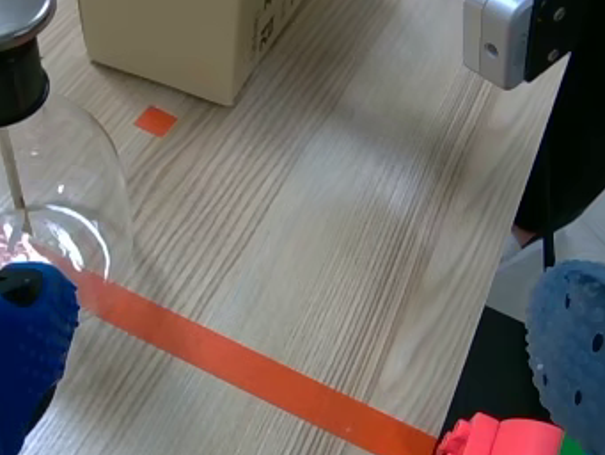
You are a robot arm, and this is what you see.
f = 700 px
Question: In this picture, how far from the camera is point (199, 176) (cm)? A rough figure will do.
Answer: ~38 cm.

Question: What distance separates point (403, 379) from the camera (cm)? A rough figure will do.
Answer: ~33 cm.

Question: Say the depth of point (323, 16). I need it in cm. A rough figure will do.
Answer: ~48 cm.

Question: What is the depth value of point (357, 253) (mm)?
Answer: ~367 mm.

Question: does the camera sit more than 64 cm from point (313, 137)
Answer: No.

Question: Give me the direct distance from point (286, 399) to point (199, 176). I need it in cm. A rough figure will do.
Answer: ~14 cm.

